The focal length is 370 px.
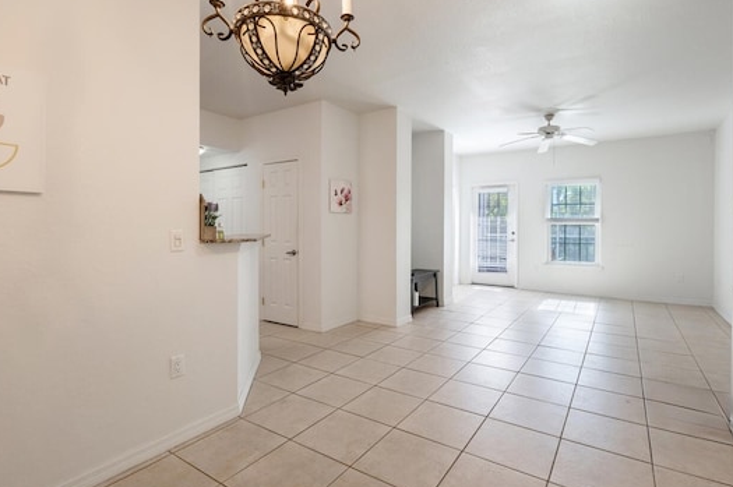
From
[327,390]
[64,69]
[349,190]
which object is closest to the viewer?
[64,69]

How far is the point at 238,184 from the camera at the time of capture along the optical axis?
5280 millimetres

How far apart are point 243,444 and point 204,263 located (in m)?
1.06

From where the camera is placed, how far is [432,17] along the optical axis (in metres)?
2.46

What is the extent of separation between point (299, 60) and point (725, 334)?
5437 mm

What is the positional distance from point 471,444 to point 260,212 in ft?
12.3

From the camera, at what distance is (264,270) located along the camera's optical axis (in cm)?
488

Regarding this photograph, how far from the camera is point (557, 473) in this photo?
189 centimetres

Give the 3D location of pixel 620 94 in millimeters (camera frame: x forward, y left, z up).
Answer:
(3847, -2792, 1641)

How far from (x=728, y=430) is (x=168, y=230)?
138 inches

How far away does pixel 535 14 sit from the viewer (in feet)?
7.82

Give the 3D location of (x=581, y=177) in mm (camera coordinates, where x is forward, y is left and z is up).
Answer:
(6303, -3804, 1166)

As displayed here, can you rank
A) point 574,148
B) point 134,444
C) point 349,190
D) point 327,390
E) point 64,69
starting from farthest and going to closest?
point 574,148, point 349,190, point 327,390, point 134,444, point 64,69

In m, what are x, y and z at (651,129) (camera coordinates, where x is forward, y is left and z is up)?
(5.23, -4.25, 1.71)

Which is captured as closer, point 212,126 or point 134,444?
point 134,444

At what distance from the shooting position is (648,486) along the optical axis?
1785 mm

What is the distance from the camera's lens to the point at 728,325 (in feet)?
14.4

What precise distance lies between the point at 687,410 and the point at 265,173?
4.67 m

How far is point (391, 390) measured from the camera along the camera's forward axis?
2858 mm

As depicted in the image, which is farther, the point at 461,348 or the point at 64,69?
the point at 461,348

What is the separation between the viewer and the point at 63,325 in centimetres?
177

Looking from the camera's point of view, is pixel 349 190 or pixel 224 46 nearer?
pixel 224 46

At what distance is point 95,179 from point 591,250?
697 centimetres
